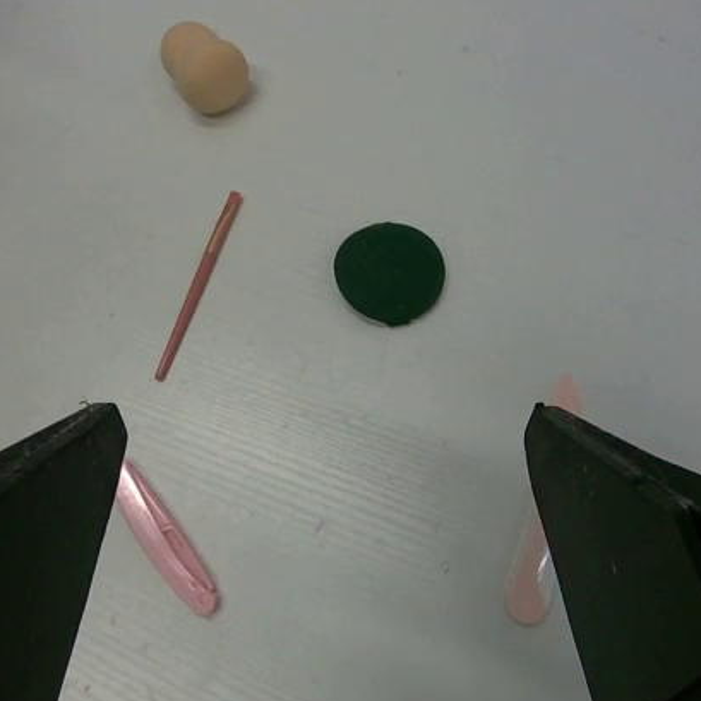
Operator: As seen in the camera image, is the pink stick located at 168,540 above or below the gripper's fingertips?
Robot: below
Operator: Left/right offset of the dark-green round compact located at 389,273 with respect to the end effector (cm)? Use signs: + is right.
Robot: +3.2
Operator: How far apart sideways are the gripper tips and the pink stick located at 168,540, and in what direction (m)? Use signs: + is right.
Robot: -0.064
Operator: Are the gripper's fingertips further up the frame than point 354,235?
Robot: no
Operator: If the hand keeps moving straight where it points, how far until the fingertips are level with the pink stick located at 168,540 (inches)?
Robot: 1.4
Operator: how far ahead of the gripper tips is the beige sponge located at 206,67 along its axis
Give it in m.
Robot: 0.238
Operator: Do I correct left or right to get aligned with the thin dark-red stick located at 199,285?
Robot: left
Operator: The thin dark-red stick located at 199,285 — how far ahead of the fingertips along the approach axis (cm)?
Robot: 14.7
